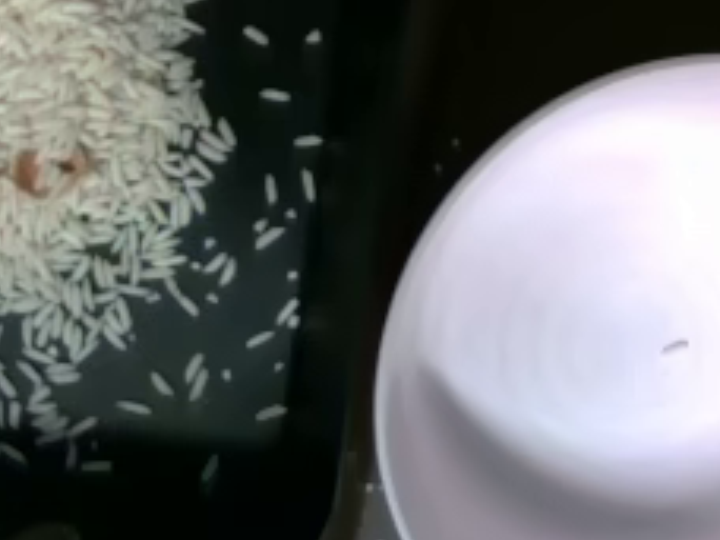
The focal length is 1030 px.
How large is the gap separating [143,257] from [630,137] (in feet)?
0.338

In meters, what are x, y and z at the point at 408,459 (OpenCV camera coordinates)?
(0.010, 0.036, 0.200)

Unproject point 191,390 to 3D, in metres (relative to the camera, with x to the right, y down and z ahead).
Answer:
(-0.035, 0.025, 0.220)

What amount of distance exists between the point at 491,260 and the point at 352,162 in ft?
0.116

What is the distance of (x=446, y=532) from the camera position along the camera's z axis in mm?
202

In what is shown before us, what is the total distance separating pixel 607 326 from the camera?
221 millimetres

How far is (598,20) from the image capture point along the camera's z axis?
0.213 meters

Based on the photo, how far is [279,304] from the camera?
0.218 m

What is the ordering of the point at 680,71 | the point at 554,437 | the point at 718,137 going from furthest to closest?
the point at 554,437
the point at 718,137
the point at 680,71

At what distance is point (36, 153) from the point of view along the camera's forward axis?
0.663 feet

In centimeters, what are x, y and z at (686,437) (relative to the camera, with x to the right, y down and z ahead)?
(7.3, 3.7, 22.7)

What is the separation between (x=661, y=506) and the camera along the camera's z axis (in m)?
0.228

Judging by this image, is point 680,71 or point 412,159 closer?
point 680,71

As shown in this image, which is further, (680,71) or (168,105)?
(168,105)

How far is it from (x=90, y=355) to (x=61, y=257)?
0.070ft

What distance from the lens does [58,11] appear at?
0.195 metres

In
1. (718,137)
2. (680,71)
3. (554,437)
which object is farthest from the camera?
(554,437)

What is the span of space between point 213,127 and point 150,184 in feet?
0.056

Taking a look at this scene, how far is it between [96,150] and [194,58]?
0.027 m

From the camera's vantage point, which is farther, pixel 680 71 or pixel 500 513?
pixel 500 513

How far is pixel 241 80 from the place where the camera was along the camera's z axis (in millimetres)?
209

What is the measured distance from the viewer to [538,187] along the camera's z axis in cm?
21.2
